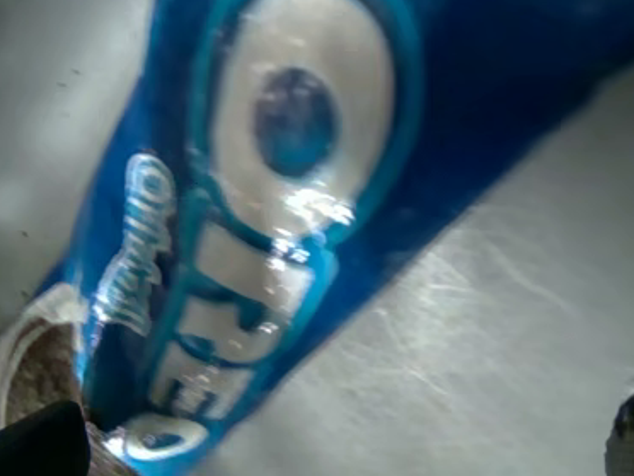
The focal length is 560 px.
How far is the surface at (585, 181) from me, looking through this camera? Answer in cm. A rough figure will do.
Around 8 cm.
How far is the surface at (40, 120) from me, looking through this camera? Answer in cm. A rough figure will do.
Around 11 cm.
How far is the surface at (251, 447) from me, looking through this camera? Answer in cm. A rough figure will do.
Around 13 cm.
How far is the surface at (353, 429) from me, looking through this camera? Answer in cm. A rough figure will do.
Around 12 cm.
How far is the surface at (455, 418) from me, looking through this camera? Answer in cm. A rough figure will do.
Around 10 cm.
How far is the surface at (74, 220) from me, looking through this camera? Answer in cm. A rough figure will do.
Around 12 cm.
